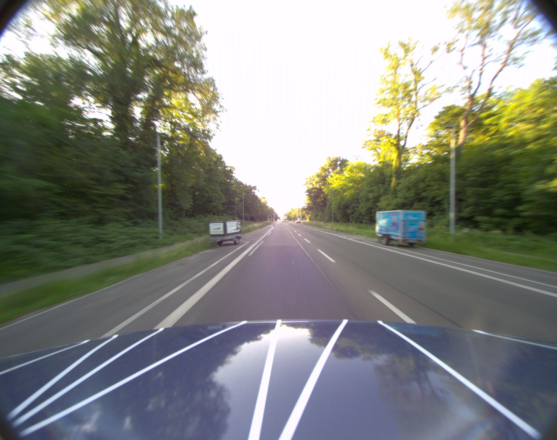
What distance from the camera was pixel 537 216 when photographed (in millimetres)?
12807

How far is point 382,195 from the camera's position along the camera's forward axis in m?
26.7

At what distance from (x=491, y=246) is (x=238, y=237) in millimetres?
15240

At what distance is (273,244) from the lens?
1325cm

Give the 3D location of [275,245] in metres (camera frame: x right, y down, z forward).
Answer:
(-0.25, 1.52, 12.55)

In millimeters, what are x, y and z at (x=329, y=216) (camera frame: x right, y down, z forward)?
(13696, -1695, 54034)

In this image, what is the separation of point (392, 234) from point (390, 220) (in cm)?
84

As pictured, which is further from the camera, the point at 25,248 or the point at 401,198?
the point at 401,198

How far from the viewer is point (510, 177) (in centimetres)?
1313

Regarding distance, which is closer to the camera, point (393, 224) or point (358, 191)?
point (393, 224)

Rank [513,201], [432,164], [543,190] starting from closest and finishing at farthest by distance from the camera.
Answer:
[543,190], [513,201], [432,164]

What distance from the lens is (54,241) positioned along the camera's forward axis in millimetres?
8115

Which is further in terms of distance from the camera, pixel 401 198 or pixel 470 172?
pixel 401 198

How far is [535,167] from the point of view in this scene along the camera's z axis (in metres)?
12.9

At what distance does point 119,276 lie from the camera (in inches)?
233

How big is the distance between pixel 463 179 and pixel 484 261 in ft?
37.3

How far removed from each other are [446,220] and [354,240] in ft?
28.1

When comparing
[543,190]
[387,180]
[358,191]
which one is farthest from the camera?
[358,191]

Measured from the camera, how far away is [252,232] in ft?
88.4

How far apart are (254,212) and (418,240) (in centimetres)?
6346

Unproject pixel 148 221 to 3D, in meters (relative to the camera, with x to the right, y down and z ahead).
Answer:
(-11.80, -0.09, 17.64)

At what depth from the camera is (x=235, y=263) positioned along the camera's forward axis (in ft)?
25.2

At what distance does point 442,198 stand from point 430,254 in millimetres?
11081
